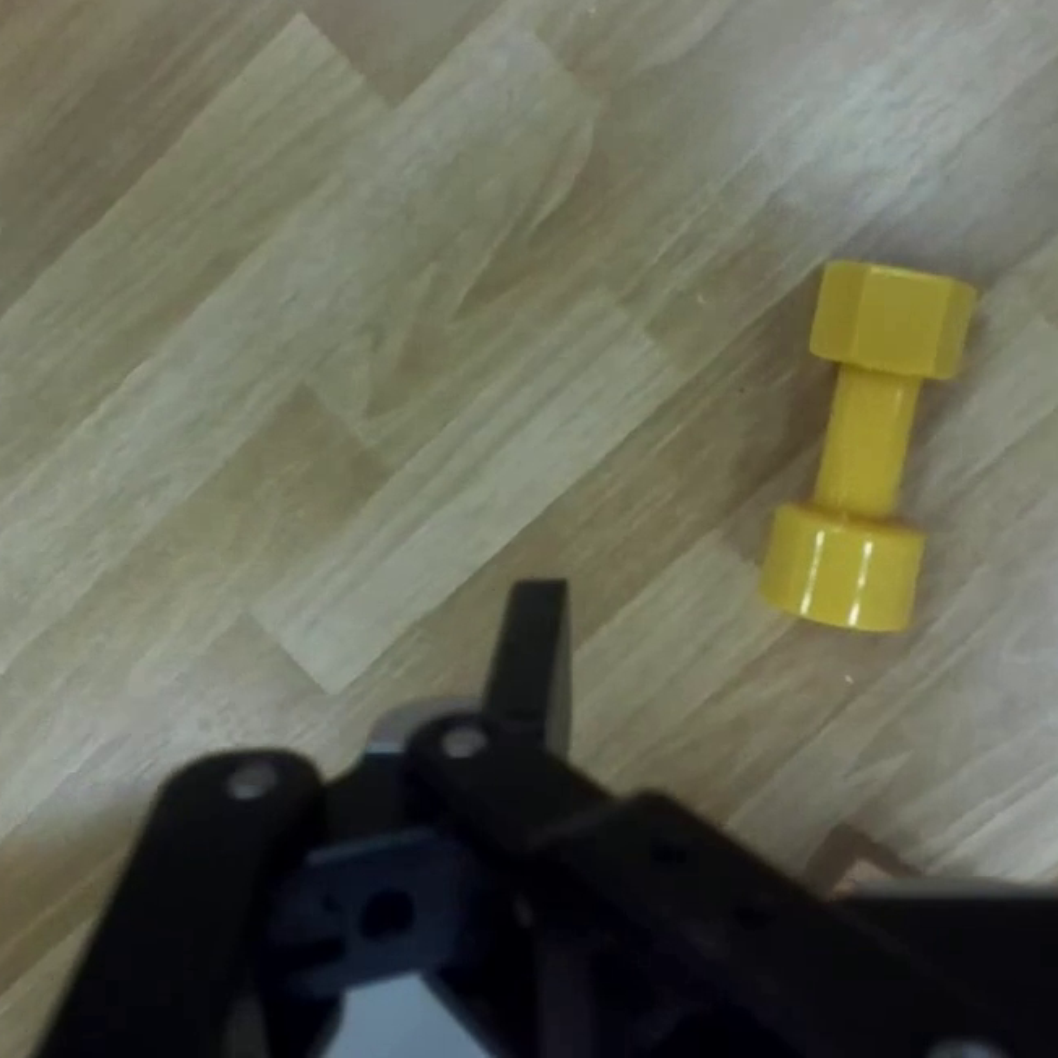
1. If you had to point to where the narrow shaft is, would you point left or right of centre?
right
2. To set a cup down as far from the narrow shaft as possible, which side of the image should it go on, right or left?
left
